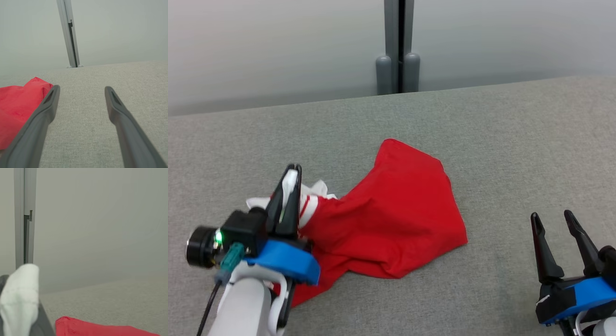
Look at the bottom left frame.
- Pick the nearer of the point at (x=160, y=305) and the point at (x=15, y=250).
- the point at (x=160, y=305)
- Let me know the depth of the point at (x=109, y=252). In centimeters, please. No need to be exact.
- ~84 centimeters
- What's the camera's distance to the point at (x=85, y=217)? In centimeters, please. No need to be exact.
- ~72 centimeters
